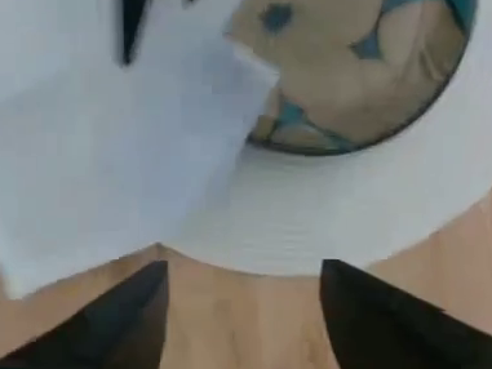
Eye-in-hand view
The up/down offset of the speckled bowl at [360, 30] from the tool axis, in the gripper frame, is 6.6 cm up.
The Euclidean distance from the gripper fingertips to the white napkin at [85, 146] is 16.5 cm.
Aligning the TCP with the speckled bowl requires a shift to the right.
The speckled bowl has a depth from the camera of 26.2 cm.
